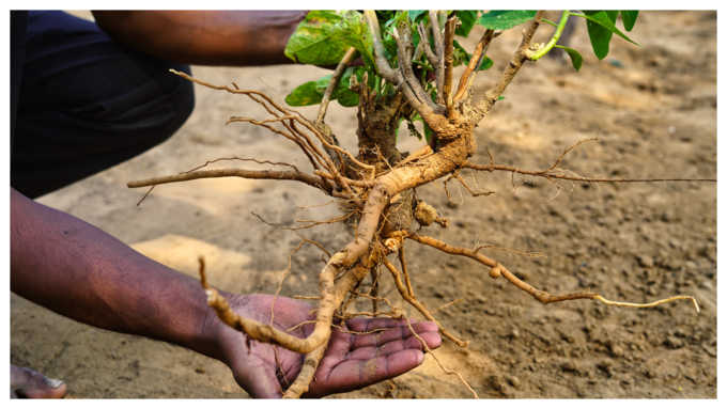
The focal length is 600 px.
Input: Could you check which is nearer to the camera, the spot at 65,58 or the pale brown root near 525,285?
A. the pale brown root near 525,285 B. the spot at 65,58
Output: A. the pale brown root near 525,285
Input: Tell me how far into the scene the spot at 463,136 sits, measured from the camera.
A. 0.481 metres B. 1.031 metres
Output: A. 0.481 metres
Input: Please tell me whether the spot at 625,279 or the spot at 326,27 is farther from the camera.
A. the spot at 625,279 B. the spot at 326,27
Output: A. the spot at 625,279
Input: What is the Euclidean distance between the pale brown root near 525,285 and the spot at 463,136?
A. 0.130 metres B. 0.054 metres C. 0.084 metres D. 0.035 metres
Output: A. 0.130 metres
